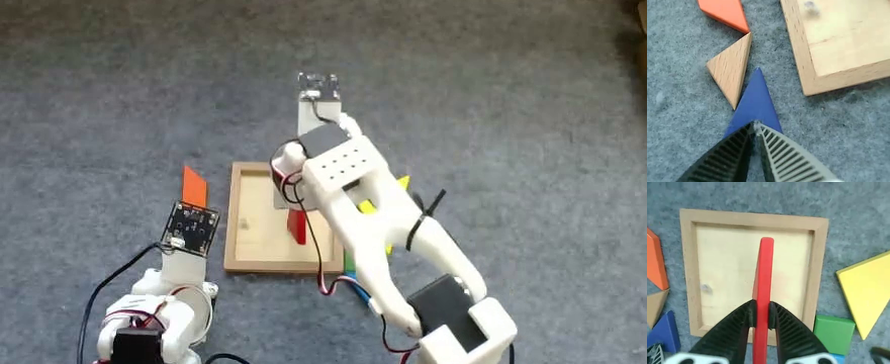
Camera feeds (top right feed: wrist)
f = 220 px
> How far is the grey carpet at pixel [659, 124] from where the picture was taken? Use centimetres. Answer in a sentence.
The grey carpet at pixel [659, 124] sits 14.4 centimetres from the camera.
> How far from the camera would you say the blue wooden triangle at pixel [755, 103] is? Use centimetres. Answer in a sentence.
Relative to the camera, the blue wooden triangle at pixel [755, 103] sits at a depth of 12.7 centimetres.
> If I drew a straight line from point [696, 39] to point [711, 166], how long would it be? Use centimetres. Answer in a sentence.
Measured in 3D, the distance from point [696, 39] to point [711, 166] is 9.0 centimetres.
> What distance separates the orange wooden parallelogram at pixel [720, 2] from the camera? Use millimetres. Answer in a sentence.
The camera sees the orange wooden parallelogram at pixel [720, 2] at a depth of 135 millimetres.
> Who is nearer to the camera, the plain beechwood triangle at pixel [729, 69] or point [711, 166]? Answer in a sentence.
Depth-wise, of the plain beechwood triangle at pixel [729, 69] and point [711, 166], the nearer is point [711, 166].
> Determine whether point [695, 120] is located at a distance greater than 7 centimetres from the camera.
Yes
